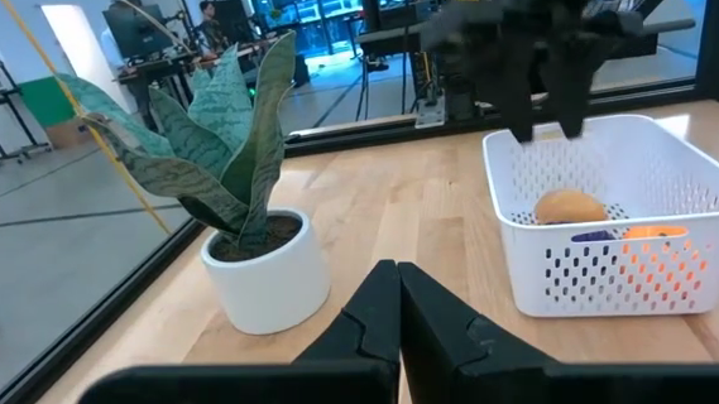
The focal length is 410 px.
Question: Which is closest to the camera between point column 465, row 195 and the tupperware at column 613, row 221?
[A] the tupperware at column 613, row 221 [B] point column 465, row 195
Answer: A

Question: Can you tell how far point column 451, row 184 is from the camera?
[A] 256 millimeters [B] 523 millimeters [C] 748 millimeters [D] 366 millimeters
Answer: B

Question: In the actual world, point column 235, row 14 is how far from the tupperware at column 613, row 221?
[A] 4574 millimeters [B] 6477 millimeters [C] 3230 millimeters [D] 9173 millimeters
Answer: A

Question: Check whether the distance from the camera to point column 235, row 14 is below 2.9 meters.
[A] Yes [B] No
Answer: B

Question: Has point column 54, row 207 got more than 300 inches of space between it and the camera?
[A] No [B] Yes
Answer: A

